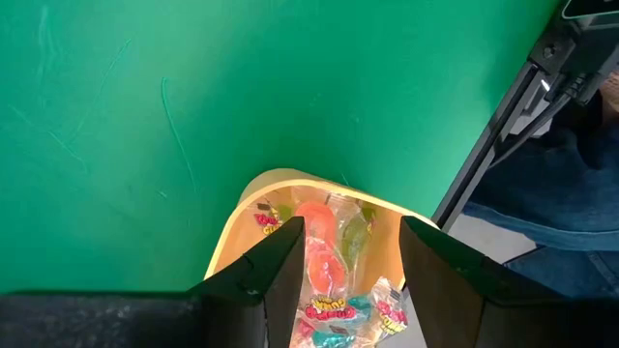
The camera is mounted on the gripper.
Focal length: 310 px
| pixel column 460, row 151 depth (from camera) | 8.1 inches |
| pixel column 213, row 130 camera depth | 6.5 inches |
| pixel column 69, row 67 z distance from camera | 5.6 inches |
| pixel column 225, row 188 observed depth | 6.9 inches |
